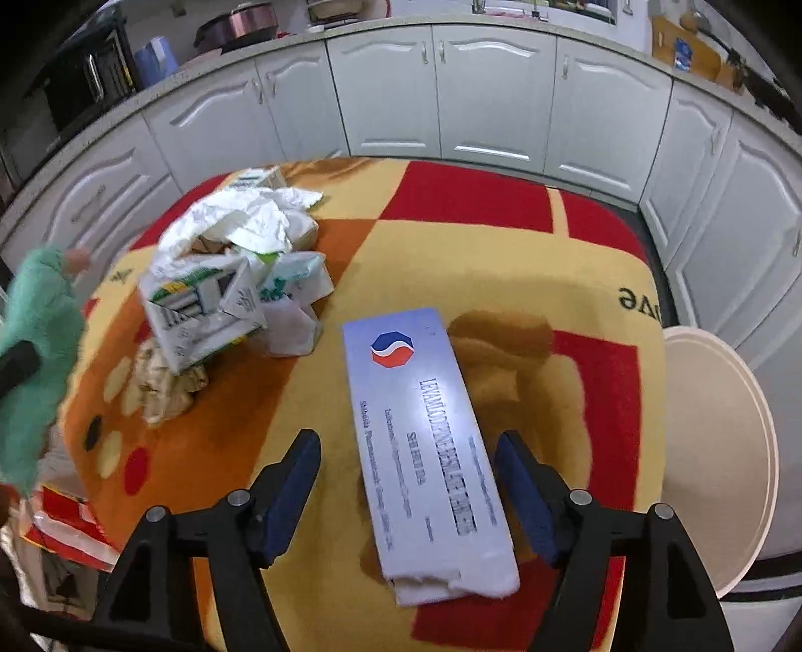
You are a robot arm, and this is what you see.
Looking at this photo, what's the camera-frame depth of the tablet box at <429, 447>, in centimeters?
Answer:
The depth is 10.4 centimeters.
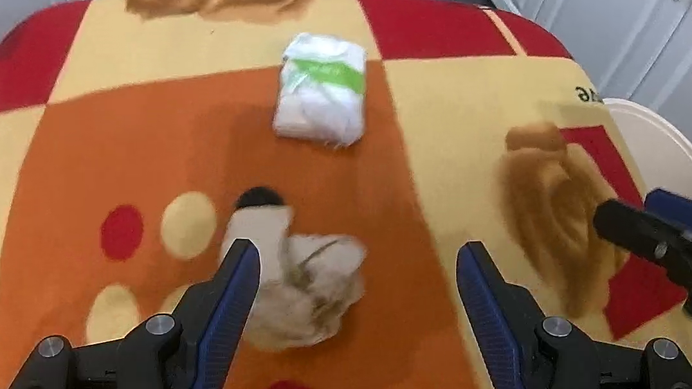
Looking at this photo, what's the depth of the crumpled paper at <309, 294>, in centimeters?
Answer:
The depth is 14.9 centimeters.
